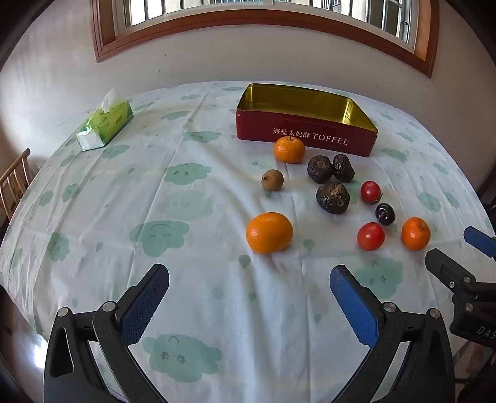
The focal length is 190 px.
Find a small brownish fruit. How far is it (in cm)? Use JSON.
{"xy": [272, 179], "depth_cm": 20.7}
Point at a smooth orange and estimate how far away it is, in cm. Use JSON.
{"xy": [269, 232], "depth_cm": 15.6}
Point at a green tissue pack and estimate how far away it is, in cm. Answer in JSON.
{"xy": [112, 115], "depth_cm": 31.1}
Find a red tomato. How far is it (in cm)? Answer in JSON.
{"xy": [371, 235], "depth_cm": 15.6}
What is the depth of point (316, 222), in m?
0.20
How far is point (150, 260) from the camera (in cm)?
16.6
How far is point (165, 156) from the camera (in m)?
0.27
